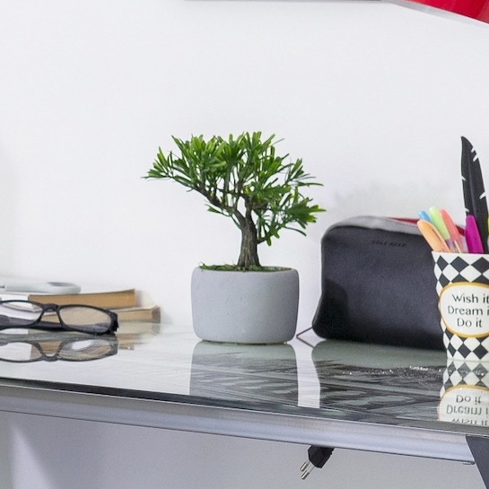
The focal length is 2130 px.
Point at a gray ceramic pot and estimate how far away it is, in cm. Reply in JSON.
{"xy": [244, 305], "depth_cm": 199.6}
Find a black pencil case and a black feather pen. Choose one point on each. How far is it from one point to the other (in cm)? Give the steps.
Black pencil case: pixel (378, 284), depth ~ 202.7 cm
Black feather pen: pixel (475, 188), depth ~ 199.6 cm
Difference across the image ~ 13.0 cm
Depth difference = 202.7 - 199.6 = 3.1 cm
Straight-line distance = sqrt(difference across the image**2 + depth difference**2) = sqrt(13.0**2 + 3.1**2) = 13.4 cm
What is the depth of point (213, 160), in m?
2.011
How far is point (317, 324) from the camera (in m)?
2.071
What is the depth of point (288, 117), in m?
2.171
